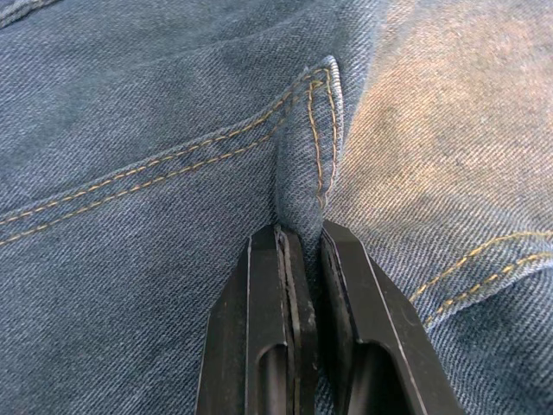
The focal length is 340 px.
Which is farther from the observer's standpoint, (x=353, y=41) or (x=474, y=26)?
(x=474, y=26)

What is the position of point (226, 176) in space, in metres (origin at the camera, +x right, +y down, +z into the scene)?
(-0.015, -0.008, 0.101)

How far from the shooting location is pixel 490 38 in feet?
0.408

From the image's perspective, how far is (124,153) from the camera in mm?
104

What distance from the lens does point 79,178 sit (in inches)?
4.00

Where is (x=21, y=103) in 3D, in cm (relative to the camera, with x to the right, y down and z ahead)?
(-8.5, -3.3, 11.1)

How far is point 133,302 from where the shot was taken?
3.55 inches

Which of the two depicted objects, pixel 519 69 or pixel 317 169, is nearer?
pixel 317 169

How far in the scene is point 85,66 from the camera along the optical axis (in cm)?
11.8

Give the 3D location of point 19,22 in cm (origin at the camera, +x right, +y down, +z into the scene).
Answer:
(-9.1, -6.3, 11.9)

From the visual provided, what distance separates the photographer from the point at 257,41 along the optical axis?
109mm

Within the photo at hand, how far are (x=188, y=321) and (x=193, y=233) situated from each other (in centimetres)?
2.4

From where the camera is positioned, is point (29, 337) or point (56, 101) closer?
point (29, 337)

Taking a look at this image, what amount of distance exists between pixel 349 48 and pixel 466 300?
0.234 ft

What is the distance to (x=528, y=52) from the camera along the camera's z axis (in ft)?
0.403

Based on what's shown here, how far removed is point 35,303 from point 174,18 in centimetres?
10.2

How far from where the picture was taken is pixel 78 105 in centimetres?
11.1

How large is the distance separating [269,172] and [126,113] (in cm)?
5.0

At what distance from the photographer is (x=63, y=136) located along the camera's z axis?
0.106 m

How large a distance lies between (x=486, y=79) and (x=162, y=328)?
0.131 meters

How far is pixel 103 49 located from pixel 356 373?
12.8 centimetres
